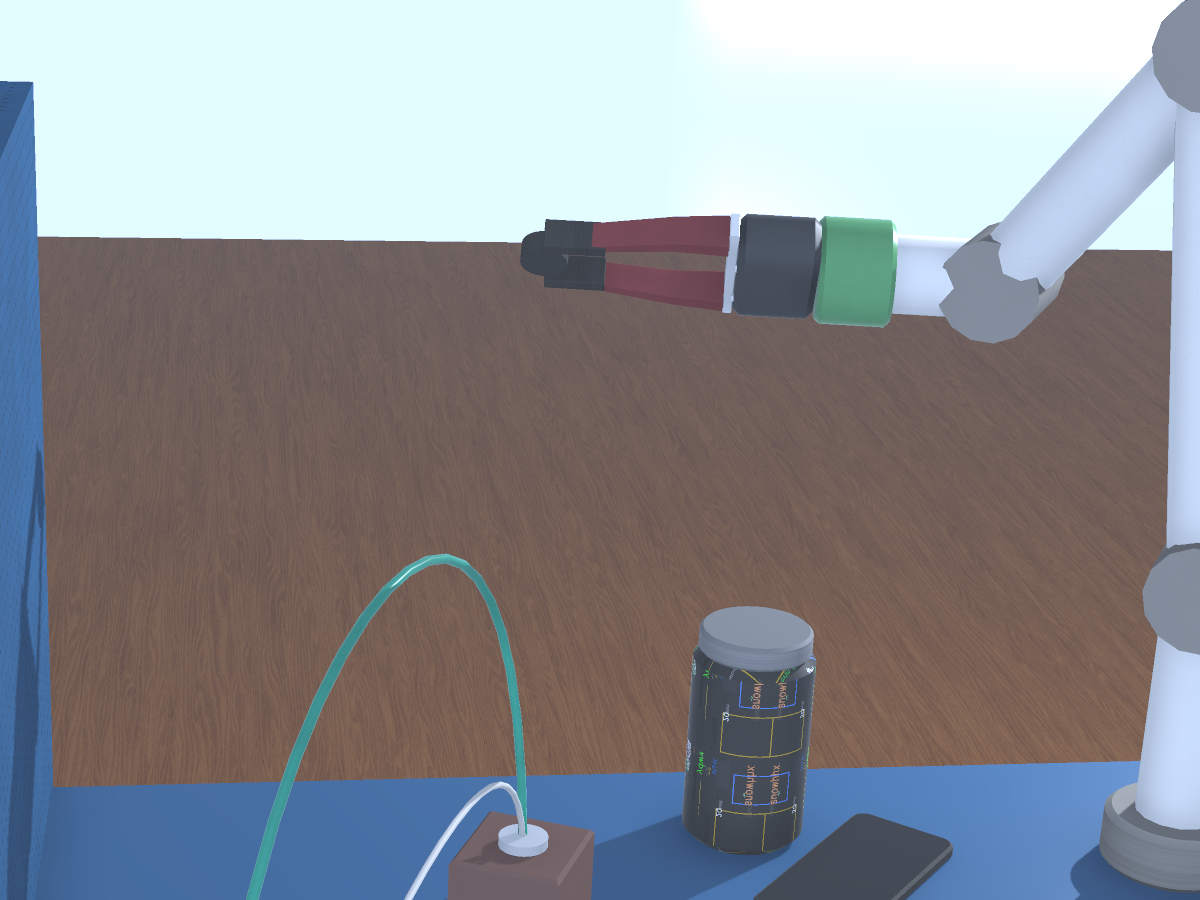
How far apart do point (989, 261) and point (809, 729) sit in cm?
31.0

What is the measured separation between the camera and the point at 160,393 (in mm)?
4557

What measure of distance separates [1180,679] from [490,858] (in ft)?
1.53

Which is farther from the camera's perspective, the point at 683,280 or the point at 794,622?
the point at 683,280

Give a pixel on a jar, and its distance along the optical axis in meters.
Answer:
(749, 730), 1.386 meters

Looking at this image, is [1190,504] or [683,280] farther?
[683,280]

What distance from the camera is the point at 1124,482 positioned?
170.83 inches

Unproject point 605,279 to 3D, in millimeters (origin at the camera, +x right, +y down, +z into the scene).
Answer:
(4, -110, 1506)

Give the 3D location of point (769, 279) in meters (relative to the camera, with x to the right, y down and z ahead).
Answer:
(0.107, -0.107, 1.468)

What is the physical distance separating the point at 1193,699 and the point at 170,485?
2.91 m

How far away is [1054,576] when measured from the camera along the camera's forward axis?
3867mm

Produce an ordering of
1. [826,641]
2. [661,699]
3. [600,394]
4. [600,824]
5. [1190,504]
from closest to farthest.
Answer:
1. [1190,504]
2. [600,824]
3. [661,699]
4. [826,641]
5. [600,394]

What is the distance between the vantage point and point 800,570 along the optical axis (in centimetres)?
383.5

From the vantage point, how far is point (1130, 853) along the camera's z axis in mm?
1406

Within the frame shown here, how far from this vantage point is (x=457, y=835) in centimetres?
142.5

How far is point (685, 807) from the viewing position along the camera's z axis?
143.3 cm

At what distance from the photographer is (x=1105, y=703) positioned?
339.7cm

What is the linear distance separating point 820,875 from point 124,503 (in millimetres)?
2760
